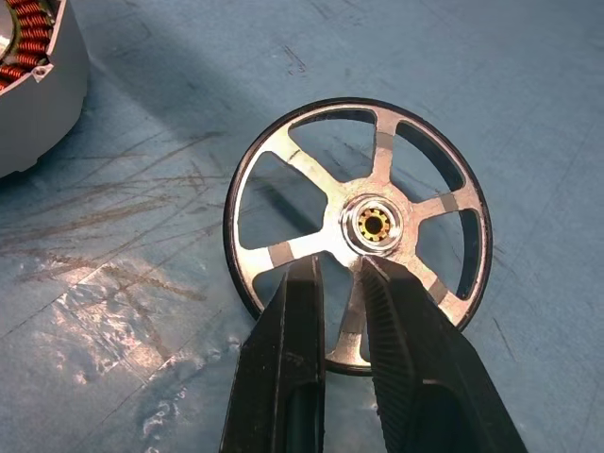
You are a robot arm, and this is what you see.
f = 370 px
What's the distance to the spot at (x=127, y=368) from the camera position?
10.5cm
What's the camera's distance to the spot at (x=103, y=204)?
12.3cm
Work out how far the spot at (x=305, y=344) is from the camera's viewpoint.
6.7cm
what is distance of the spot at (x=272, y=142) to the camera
11.0cm
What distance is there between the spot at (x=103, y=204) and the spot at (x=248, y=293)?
5.9cm
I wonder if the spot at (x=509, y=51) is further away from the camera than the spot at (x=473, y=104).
Yes
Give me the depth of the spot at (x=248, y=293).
10.6cm
